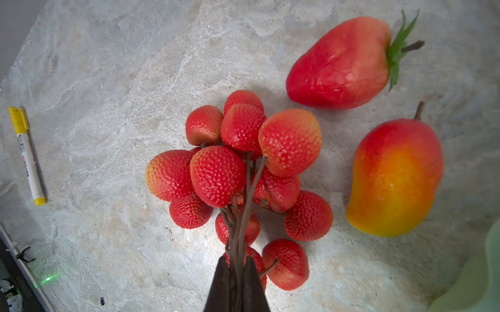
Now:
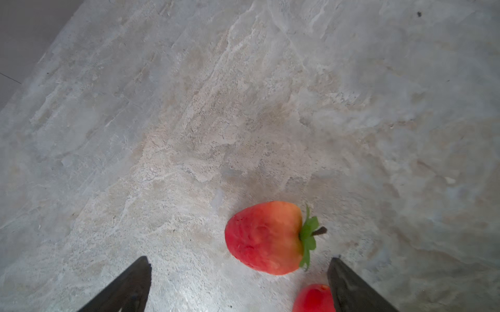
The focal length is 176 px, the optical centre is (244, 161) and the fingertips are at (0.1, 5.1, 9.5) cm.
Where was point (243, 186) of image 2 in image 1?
[309, 39]
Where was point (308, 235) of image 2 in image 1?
[397, 52]
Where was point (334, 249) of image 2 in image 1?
[410, 102]
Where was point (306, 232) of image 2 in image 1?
[394, 50]
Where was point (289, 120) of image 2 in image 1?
out of view
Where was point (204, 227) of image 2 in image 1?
[261, 83]
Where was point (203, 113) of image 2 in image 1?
out of view
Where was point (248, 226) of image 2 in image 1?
[323, 46]
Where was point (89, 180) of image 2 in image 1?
[145, 41]
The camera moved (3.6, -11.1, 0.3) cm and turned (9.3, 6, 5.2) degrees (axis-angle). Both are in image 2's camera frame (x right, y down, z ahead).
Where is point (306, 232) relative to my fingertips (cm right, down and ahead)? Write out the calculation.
In image 1: (394, 50)
Lens distortion: small
With the camera's turn undone = (394, 50) rotated by (-9.3, -6, -5.2) degrees = (347, 83)
Parallax in y = 83 - 232 = -149 px
Pixels from centre = 83 - 161 = -78 px
Depth = (focal length × move down - pixels from centre × move ahead) / parallax = (176 × (-11.1) - (-78) × 0.3) / (-149) = (-1953.6 - (-23.4)) / (-149) = -1930.2 / (-149) = 13.0 cm
Right of the camera ≈ 4.6 cm
Down from the camera ≈ 4.9 cm
From the fingertips = (right, down, depth) - fingertips = (4.6, 4.9, 13.0) - (0.1, 5.1, 9.5) = (4.5, -0.2, 3.5) cm
Would closing now pinch that exact spot? no
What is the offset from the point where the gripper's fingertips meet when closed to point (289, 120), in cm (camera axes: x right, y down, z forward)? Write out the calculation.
In image 1: out of view, so can't triangulate
Depth by eye ≈ 19.2 cm
Right of the camera ≈ 4.9 cm
Down from the camera ≈ -4.1 cm
From the fingertips = (right, down, depth) - fingertips = (4.9, -4.1, 19.2) - (0.1, 5.1, 9.5) = (4.8, -9.2, 9.7) cm
Would closing now pinch that exact spot? no
